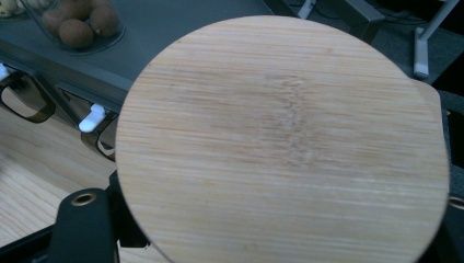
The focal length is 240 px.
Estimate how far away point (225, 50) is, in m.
0.08
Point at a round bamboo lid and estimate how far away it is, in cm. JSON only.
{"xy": [281, 143], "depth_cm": 6.5}
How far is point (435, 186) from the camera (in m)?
0.06
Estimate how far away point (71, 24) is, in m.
0.18
